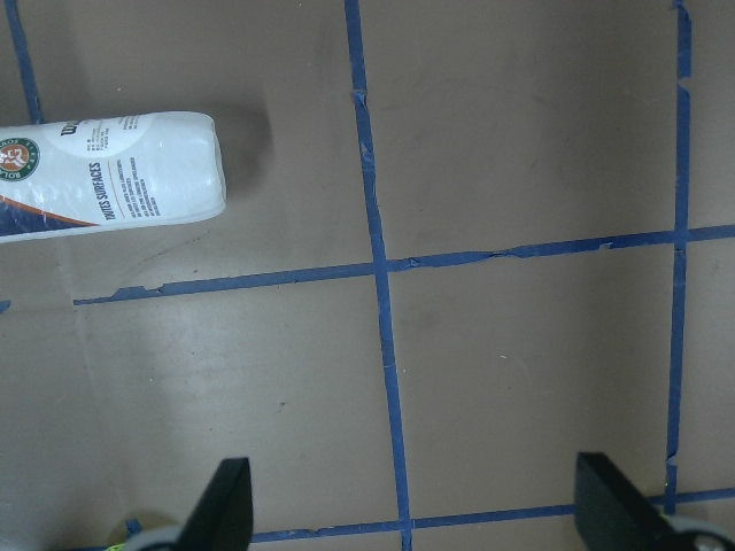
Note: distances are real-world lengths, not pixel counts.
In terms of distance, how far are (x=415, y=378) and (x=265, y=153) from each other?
21.7cm

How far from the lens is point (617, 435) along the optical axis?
45.9 cm

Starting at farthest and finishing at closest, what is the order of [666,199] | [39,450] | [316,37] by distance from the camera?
[39,450] > [666,199] > [316,37]

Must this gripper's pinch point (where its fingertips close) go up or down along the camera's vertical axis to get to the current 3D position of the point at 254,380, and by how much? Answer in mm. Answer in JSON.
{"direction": "down", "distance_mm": 30}

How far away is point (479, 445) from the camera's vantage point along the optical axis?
461 millimetres

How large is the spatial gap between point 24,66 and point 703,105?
19.73 inches

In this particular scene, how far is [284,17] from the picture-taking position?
1.249 ft

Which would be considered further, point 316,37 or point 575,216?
point 575,216

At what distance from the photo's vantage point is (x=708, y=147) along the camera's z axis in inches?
15.80

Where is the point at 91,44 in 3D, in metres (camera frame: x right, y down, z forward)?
(-0.202, -0.168, 0.385)

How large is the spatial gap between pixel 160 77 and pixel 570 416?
42.4cm

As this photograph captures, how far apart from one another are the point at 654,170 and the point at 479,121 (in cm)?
13.9

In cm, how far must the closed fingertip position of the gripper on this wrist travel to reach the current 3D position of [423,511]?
35.4

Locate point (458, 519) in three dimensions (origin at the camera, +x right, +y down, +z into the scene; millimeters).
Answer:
(80, 219, 479)

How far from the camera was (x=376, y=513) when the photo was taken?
0.477m

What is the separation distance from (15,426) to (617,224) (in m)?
0.527

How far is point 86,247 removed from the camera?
421 millimetres

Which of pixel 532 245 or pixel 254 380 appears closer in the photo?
pixel 532 245

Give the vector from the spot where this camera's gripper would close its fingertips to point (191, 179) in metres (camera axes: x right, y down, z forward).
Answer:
(-0.130, -0.121, 0.192)

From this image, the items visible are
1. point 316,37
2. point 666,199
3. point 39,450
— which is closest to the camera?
point 316,37

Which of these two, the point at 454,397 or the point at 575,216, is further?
the point at 454,397

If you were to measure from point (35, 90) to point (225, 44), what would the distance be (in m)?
0.147

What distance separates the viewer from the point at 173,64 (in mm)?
389

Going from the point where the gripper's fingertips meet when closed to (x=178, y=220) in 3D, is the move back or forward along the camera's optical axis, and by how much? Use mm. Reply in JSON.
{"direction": "forward", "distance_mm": 207}

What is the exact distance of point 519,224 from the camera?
415mm

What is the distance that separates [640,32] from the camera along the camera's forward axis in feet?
1.254

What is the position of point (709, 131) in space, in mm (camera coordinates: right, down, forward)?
(254, -108, 399)
